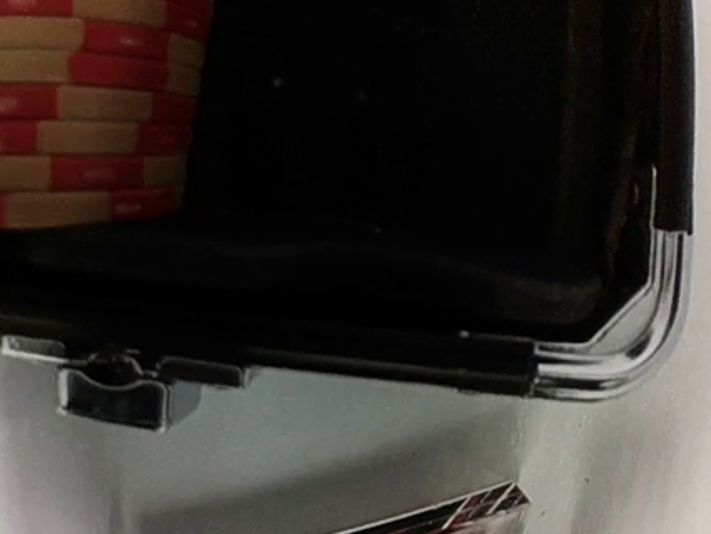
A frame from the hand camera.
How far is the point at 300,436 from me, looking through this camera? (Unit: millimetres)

91 mm

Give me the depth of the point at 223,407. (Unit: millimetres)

90 mm

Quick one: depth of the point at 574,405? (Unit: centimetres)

9.2 cm

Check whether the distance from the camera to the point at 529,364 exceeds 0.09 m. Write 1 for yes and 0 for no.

0

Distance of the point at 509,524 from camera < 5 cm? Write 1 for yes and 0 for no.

0

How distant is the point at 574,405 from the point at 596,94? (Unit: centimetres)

5.4 cm

